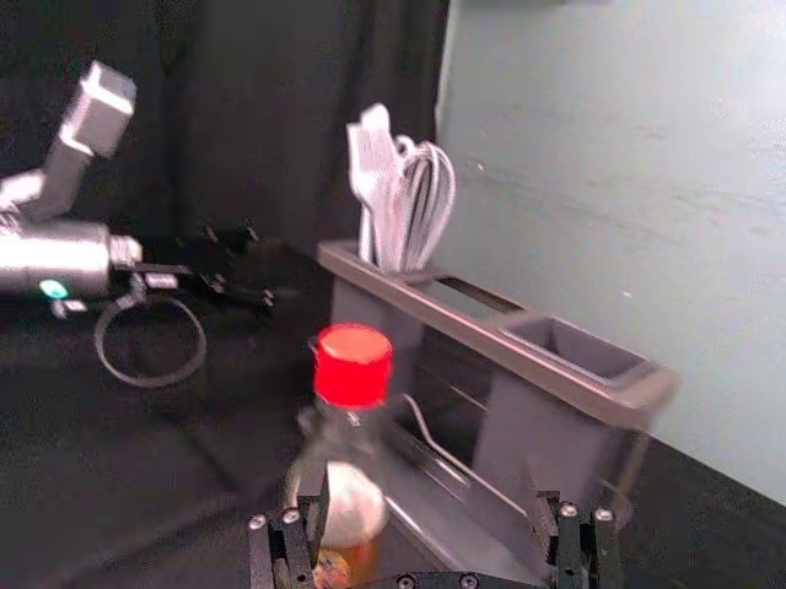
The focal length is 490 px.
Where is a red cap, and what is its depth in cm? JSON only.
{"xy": [353, 352], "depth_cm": 18.4}
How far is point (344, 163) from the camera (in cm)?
92.2
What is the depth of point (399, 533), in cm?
31.6
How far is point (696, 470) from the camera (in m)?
0.425
